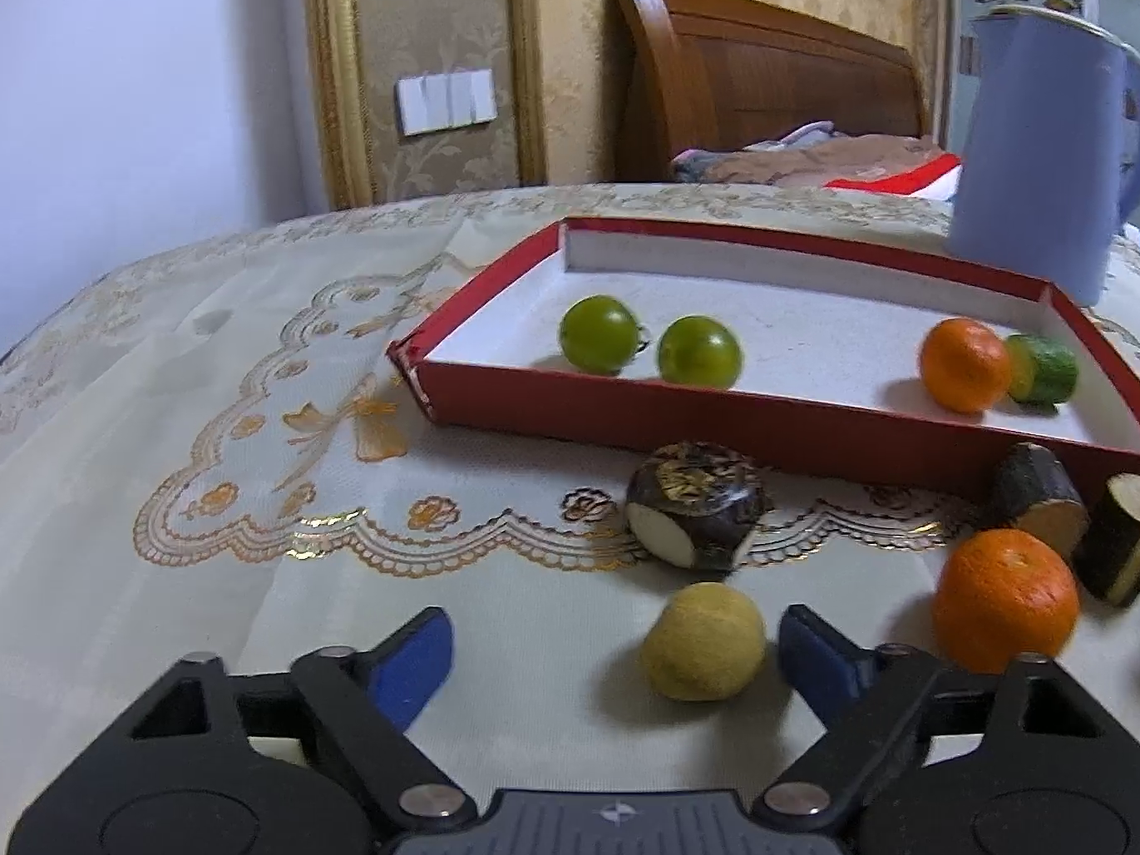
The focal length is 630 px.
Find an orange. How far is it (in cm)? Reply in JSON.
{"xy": [1007, 595], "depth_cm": 13.2}
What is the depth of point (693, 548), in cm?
17.1
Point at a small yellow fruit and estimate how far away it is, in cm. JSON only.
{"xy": [703, 651], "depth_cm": 13.5}
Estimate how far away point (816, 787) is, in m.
0.062
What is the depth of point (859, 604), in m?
0.169
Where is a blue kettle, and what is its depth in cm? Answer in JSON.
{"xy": [1044, 197], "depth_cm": 35.2}
